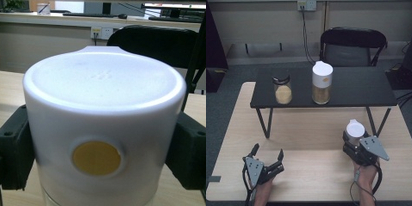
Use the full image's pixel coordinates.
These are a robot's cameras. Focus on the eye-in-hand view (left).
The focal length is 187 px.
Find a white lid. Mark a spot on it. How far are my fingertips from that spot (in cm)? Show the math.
Where the fingertips would meet: at (94, 113), depth ~ 11.2 cm
White lid: at (102, 82), depth ~ 6.7 cm
Forward = object depth - fingertip depth = 6.7 - 11.2 = -4.5 cm
Right of the fingertips ~ -0.1 cm
Down from the fingertips ~ -1.3 cm
Total distance = sqrt(forward**2 + right**2 + down**2) = sqrt((-4.5)**2 + (-0.1)**2 + (-1.3)**2) = 4.7 cm
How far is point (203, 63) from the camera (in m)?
0.780
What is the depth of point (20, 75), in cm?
56.5
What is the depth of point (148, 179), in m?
0.071
